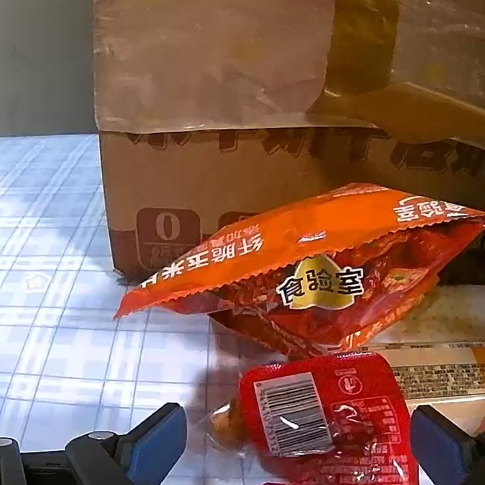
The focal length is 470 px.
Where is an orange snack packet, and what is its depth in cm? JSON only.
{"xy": [312, 276], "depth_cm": 16.2}
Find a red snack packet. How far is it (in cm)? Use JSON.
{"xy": [326, 421], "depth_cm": 17.9}
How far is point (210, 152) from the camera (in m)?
0.21
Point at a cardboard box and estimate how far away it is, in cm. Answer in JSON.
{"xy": [171, 187], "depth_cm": 22.7}
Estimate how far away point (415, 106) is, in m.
0.20
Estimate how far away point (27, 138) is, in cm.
43.2
